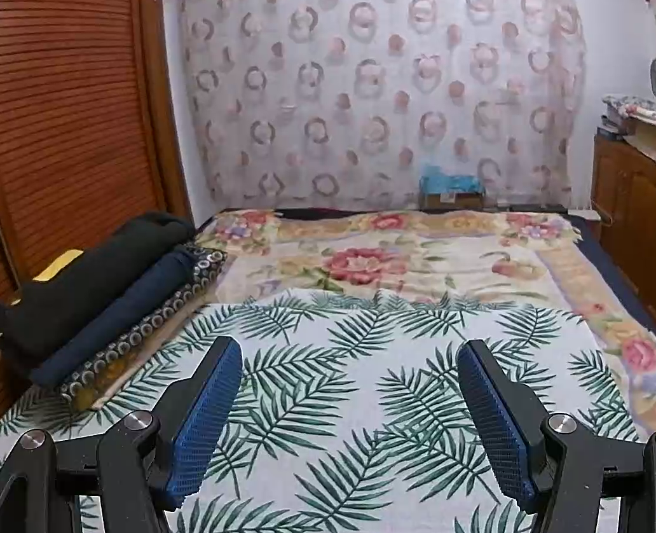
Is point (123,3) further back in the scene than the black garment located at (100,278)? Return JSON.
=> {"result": true}
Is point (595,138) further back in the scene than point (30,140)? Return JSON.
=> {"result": true}
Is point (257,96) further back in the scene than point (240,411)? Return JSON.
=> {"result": true}
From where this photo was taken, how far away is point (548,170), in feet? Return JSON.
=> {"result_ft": 6.2}
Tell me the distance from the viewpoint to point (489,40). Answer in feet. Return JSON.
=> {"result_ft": 5.5}
